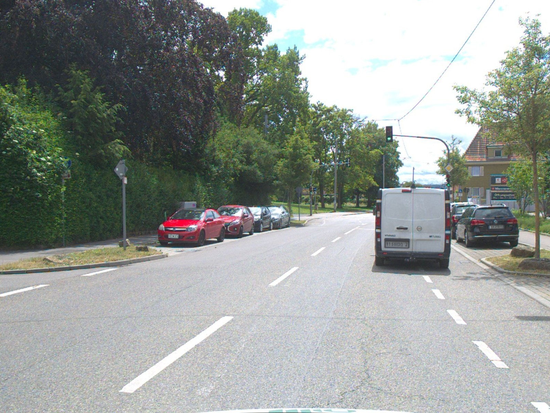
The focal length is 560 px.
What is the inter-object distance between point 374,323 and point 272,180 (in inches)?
1439

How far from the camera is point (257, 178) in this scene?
4019cm

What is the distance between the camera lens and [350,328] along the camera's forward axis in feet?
23.0

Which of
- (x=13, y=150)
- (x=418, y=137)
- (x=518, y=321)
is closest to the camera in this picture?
(x=518, y=321)

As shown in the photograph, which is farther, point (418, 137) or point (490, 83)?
point (418, 137)

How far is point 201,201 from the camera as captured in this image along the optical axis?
32781 mm

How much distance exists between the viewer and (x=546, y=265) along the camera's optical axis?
12319mm

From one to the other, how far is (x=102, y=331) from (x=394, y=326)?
3724mm

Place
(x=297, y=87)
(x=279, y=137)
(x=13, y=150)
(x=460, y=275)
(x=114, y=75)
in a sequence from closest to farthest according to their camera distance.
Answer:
(x=460, y=275) < (x=13, y=150) < (x=114, y=75) < (x=279, y=137) < (x=297, y=87)

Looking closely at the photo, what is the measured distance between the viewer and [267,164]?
42.6 meters

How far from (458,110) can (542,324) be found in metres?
7.80

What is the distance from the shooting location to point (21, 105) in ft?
67.6

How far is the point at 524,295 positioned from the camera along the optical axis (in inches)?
383

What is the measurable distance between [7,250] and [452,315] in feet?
49.9

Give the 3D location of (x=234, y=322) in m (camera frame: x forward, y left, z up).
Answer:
(7.29, 0.53, -1.45)

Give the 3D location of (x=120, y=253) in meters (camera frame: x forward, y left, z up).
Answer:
(16.69, 4.62, -1.35)

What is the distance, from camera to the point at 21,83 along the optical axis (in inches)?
814

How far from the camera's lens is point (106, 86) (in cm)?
2296

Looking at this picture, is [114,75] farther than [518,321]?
Yes

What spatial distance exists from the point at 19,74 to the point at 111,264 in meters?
12.8

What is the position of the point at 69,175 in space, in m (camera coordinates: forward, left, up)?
(19.95, 7.35, 1.04)

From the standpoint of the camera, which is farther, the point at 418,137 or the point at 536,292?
the point at 418,137

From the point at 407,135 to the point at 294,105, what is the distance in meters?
18.5
